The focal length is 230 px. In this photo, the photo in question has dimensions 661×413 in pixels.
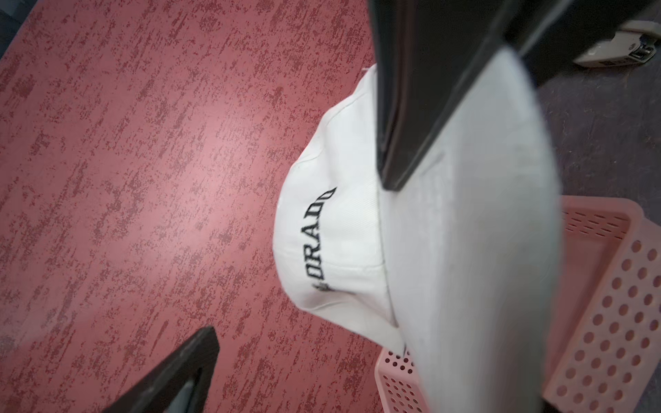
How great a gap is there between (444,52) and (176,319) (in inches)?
20.99

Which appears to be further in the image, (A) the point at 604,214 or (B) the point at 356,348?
(B) the point at 356,348

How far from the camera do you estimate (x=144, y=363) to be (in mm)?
413

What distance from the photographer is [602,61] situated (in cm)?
31.8

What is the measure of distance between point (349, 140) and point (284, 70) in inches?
16.79

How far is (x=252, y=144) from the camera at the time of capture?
1.514ft

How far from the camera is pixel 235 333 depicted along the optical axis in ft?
1.420

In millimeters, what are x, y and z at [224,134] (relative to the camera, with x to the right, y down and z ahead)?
(-203, -129, 457)

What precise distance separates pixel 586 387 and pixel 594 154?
0.851 feet

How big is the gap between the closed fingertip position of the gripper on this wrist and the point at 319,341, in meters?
0.405

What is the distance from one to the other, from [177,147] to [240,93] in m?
0.157

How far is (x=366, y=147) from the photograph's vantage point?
0.413 ft

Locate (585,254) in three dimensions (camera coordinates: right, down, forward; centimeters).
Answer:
(28.7, 5.2, 25.9)

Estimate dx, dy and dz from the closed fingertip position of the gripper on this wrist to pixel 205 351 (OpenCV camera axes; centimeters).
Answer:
(-4.7, 0.2, -0.7)

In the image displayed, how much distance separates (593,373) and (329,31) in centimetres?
61.1

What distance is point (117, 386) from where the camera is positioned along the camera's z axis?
1.335ft

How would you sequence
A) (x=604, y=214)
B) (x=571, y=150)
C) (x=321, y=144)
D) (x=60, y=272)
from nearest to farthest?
1. (x=321, y=144)
2. (x=604, y=214)
3. (x=571, y=150)
4. (x=60, y=272)

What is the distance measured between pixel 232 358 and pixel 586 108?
0.681 metres

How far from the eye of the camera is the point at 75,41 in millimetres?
441

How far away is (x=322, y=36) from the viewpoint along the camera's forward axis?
1.631 ft

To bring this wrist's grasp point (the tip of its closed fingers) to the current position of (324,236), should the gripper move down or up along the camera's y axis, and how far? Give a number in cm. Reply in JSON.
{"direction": "up", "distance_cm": 3.4}

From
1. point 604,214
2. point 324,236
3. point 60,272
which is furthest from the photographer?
point 60,272

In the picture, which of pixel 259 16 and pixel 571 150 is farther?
pixel 259 16

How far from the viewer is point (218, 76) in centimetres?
46.5

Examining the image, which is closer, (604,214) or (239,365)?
(604,214)

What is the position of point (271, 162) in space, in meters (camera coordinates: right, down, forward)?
(-0.113, -0.079, 0.463)

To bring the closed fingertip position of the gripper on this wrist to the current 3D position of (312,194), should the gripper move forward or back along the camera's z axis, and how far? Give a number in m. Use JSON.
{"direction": "forward", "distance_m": 0.050}
